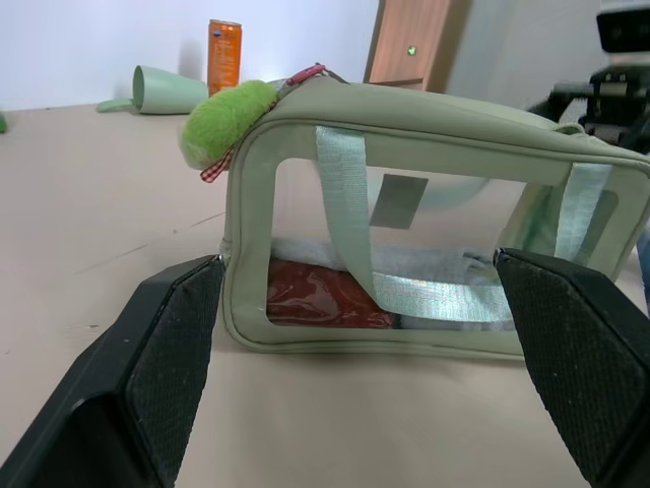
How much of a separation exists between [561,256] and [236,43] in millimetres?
625

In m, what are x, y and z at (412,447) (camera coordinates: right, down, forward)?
(0.046, 0.108, 0.210)

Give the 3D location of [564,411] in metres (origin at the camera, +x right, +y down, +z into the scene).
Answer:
(0.044, 0.031, 0.073)

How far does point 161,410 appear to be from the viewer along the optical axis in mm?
65

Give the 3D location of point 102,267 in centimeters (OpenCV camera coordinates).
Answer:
(-16.4, 1.7, 29.0)

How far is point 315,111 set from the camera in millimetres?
192

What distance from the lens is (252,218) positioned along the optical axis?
0.212m

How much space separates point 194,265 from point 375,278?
0.502 ft

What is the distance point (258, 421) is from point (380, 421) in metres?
0.067

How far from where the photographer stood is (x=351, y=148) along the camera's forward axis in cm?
19.7

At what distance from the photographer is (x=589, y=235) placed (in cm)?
24.4

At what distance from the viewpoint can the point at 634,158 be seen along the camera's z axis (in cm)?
22.2

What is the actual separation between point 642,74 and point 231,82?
0.582 meters

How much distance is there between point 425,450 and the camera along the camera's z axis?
20.9cm

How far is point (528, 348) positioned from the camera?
8.6cm

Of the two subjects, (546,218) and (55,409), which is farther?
(546,218)

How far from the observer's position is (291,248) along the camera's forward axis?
9.95 inches

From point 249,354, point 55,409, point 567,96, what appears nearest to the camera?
point 55,409

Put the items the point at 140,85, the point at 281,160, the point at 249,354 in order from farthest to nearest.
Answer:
the point at 140,85
the point at 249,354
the point at 281,160

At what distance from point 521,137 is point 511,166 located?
0.051 feet

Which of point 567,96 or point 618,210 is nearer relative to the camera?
point 618,210

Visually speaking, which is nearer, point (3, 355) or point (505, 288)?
point (505, 288)

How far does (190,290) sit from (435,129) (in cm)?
16.1
